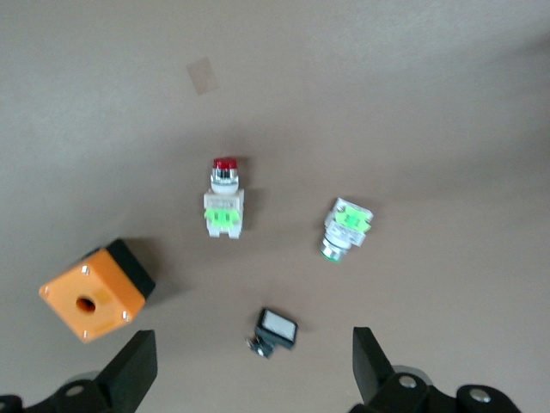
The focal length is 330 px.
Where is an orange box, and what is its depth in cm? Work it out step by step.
Pixel: (94, 292)
Endpoints: (79, 262), (122, 325)
Span in pixels = sqrt((122 - 79)^2 + (325 - 262)^2) = 76 px
Physical span: about 8.1 cm
Depth = focal length * physical span / span in pixels = 330 * 8.1 / 76 = 35.2 cm
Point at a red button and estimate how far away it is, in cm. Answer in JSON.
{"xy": [223, 201], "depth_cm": 33.6}
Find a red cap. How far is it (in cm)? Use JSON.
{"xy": [225, 163], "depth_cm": 32.8}
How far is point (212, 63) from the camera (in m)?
0.315
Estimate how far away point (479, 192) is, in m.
0.342
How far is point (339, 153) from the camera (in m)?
0.338
